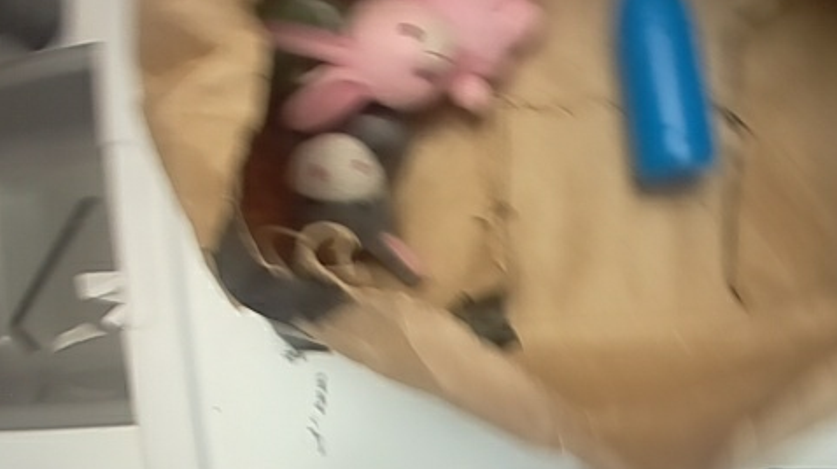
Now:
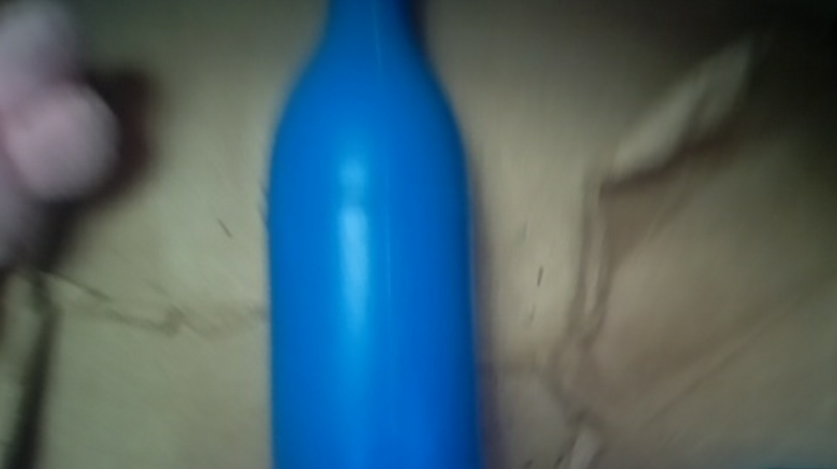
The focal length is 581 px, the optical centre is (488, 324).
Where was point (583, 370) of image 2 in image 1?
[738, 93]
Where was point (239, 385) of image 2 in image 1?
[596, 126]
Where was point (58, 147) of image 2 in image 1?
[523, 32]
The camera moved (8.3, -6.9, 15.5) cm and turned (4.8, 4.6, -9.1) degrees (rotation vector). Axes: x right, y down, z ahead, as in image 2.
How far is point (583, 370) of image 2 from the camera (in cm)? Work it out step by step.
Same point in image 1: (738, 93)
Lens distortion: small
Without the rotation = (738, 93) rotated by (-4.8, -4.6, 9.1) degrees = (706, 190)
Shift in y = 190 - 370 = -180 px
Pixels from centre = 190 - 324 = -134 px
Depth = (focal length * move down - pixels from centre * move ahead) / shift = (581 * (-6.9) - (-134) * 15.5) / (-180) = (-4008.9 - (-2077)) / (-180) = -1931.9 / (-180) = 10.7 cm
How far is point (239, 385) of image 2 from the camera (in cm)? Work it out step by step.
Same point in image 1: (596, 126)
Lens distortion: small
Without the rotation = (596, 126) rotated by (-4.8, -4.6, 9.1) degrees = (572, 196)
Shift in x = 572 - 239 = 333 px
Pixels from centre = 572 - 488 = 84 px
Depth = (focal length * move right - pixels from centre * move ahead) / shift = (581 * 8.3 - 84 * 15.5) / 333 = (4822.3 - 1302) / 333 = 3520.3 / 333 = 10.6 cm
